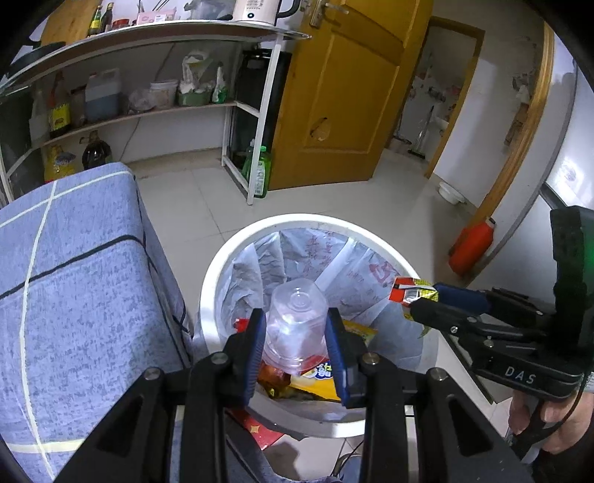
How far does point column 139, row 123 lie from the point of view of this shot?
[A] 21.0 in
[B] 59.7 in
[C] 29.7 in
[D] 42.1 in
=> C
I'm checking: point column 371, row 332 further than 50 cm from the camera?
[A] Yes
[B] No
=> B
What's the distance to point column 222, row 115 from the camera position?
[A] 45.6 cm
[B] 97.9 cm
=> B
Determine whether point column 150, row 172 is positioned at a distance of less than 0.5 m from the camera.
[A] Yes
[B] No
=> B
